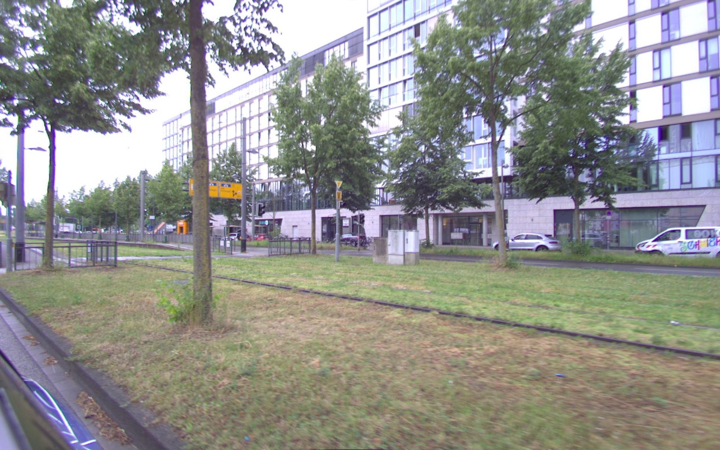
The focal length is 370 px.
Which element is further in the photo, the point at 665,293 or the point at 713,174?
the point at 713,174

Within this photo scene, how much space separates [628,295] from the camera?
24.7 ft

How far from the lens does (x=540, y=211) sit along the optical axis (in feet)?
117

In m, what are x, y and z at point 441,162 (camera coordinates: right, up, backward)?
(6.84, 4.72, -29.49)

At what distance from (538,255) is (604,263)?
350cm

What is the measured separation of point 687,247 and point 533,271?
1431cm

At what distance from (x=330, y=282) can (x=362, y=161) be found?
9910 mm

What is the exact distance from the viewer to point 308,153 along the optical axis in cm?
1931

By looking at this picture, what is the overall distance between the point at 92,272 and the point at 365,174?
11503 millimetres

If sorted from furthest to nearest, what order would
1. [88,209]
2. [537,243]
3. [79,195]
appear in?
[79,195], [88,209], [537,243]

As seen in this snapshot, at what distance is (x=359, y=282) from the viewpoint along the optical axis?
31.6ft

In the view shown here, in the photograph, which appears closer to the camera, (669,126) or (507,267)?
(507,267)

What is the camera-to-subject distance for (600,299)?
24.7 ft

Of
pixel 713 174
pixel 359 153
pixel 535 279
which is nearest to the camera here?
pixel 535 279

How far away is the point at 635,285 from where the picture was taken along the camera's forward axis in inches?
372

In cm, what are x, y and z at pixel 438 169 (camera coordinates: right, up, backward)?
(666, 415, -2944)

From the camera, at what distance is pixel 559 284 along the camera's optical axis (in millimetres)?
9725

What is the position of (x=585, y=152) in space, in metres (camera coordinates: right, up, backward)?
(13.02, 3.93, -21.11)

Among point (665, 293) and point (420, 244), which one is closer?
point (665, 293)

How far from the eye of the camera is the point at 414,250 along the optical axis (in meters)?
14.6

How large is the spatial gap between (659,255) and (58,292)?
24648 mm

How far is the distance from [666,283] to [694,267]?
11.5 m

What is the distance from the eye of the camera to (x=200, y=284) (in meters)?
9.75
